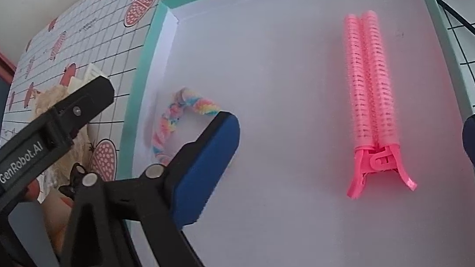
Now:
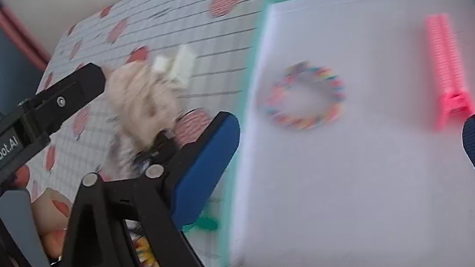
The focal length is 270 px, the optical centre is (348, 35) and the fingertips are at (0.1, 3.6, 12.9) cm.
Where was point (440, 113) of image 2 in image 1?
[354, 179]
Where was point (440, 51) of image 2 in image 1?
[360, 74]
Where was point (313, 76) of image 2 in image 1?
[196, 107]
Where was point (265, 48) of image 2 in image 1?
[154, 67]
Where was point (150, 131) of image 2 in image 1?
[67, 164]
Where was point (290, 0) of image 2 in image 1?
[189, 3]
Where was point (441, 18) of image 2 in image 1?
[366, 18]
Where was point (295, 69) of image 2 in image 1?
[177, 97]
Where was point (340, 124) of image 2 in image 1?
[227, 181]
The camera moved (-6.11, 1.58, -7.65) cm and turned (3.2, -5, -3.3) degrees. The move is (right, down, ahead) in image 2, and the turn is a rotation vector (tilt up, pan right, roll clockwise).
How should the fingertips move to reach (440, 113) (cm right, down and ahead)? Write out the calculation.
Same point in image 1: (354, 179)
Lens distortion: noticeable, but triangulation still works here
Corrected for the turn = (354, 179) rotated by (-3.2, 5, 3.3) degrees = (369, 200)
Shift in y = 200 − 113 = 87 px
Pixels from centre = 200 − 35 = 165 px
Depth = (focal length × move down − pixels from centre × move ahead) / shift = (270 × 1.58 − 165 × (-7.65)) / 87 = (426.6 − (-1262.25)) / 87 = 1688.85 / 87 = 19.4 cm
Right of the camera ≈ 7.1 cm
Down from the camera ≈ 6.1 cm
Offset = (right, down, depth) − fingertips = (7.1, 6.1, 19.4) − (0.1, 3.6, 12.9) = (7.0, 2.5, 6.5) cm
Would closing now pinch that exact spot? no
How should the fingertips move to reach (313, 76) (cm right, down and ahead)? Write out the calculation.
Same point in image 1: (196, 107)
Lens distortion: too large to triangulate
Estimated depth ≈ 24.6 cm
Right of the camera = (x − centre x) × depth / focal length = (313 − 348) × 24.6 / 270 = -3.2 cm
Down from the camera = (y − centre y) × depth / focal length = (76 − 35) × 24.6 / 270 = 3.7 cm
Offset = (right, down, depth) − fingertips = (-3.2, 3.7, 24.6) − (0.1, 3.6, 12.9) = (-3.3, 0.1, 11.7) cm
Would closing now pinch that exact spot? no
